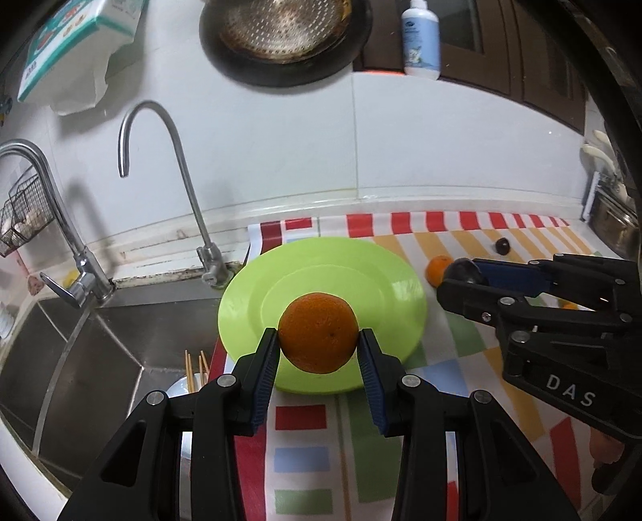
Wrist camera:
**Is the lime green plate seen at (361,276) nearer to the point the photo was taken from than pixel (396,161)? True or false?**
True

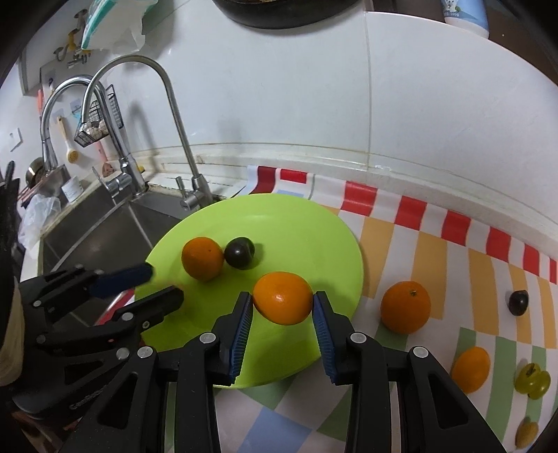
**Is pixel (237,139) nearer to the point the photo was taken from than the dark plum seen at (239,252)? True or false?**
False

